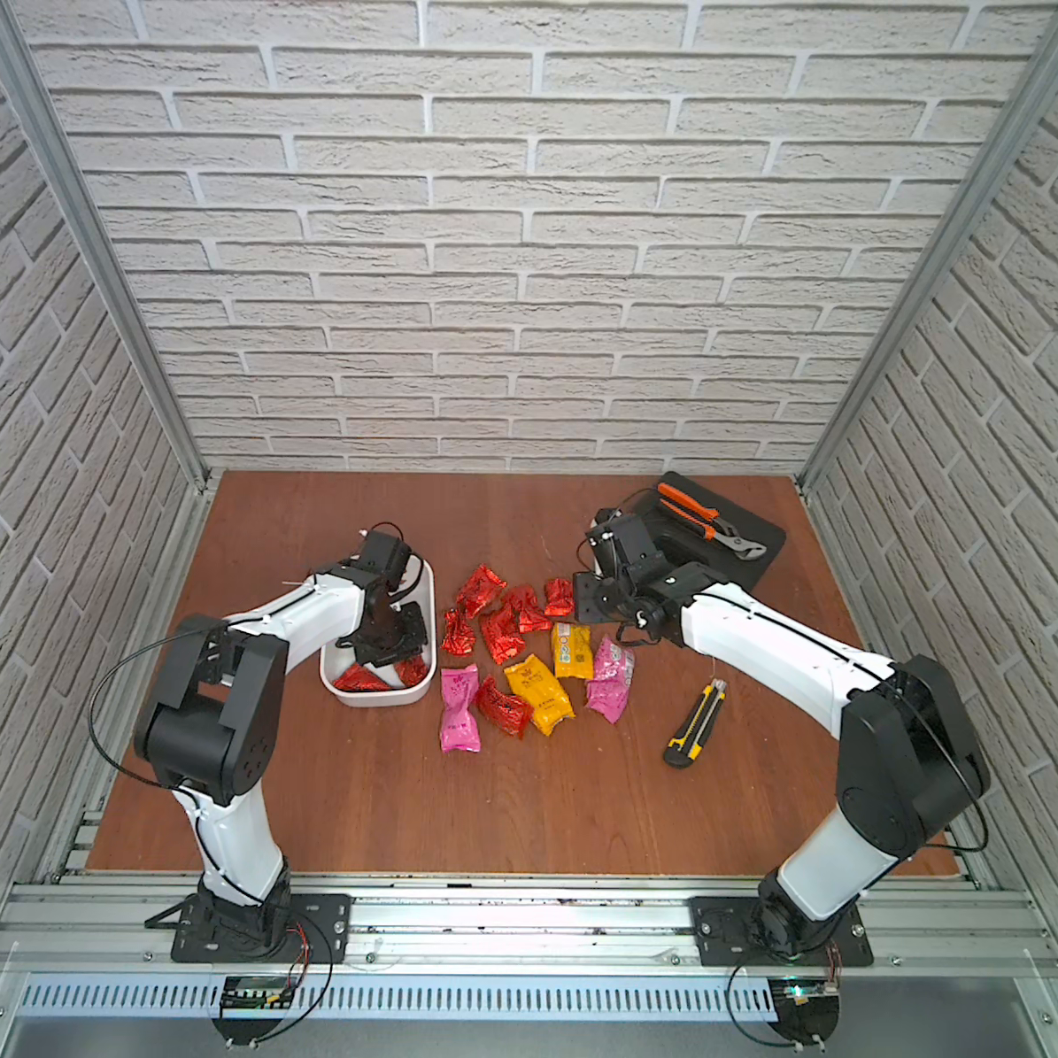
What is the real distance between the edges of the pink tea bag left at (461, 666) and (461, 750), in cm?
11.5
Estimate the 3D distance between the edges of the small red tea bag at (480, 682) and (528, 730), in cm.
9.2
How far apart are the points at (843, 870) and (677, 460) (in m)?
0.814
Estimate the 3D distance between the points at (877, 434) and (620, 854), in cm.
80.2
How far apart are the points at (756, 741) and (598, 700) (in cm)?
22.7
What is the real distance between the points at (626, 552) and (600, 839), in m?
0.397
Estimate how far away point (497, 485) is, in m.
1.235
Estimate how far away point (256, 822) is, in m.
0.601
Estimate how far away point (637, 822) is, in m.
0.839
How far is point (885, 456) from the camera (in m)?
1.054
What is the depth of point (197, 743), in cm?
49.4
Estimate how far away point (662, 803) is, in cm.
85.8
